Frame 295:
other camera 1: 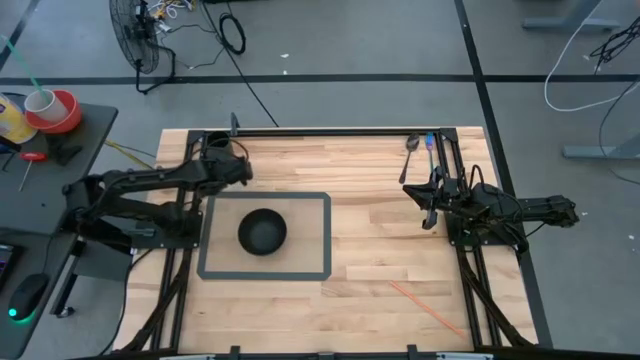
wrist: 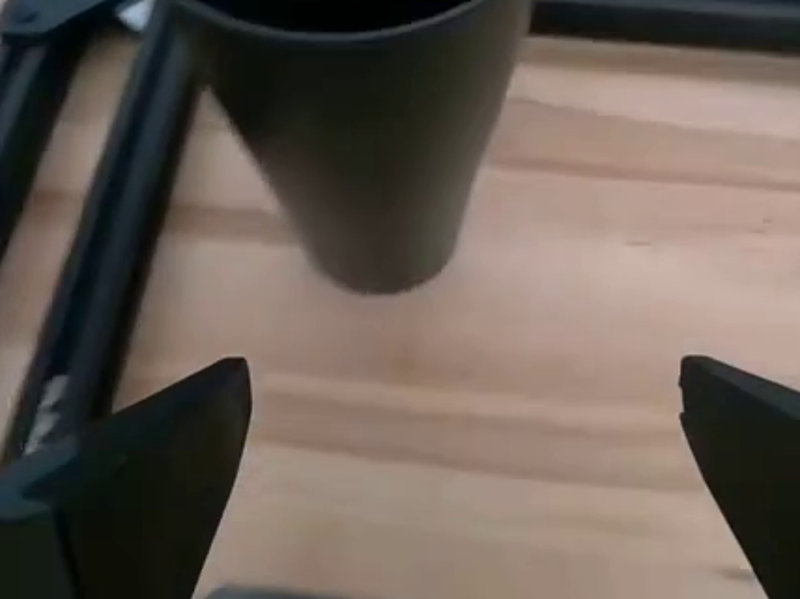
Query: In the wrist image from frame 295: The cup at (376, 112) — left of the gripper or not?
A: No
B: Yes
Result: B
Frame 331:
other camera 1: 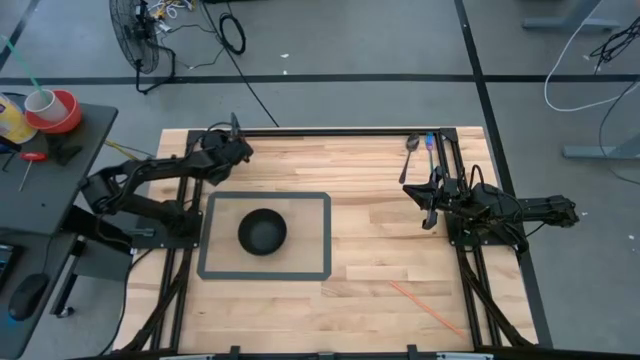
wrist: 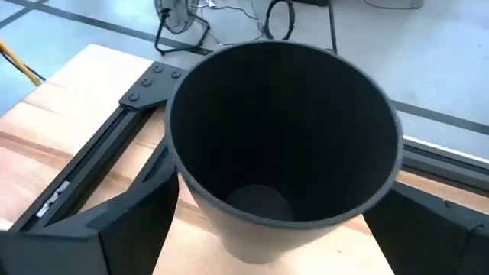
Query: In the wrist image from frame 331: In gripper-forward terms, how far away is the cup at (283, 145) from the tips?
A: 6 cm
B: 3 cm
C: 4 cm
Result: C
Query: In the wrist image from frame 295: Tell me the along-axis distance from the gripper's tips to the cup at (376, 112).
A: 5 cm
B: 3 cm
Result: B
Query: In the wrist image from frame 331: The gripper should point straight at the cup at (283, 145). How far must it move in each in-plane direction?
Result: right by 1 cm; up by 0 cm
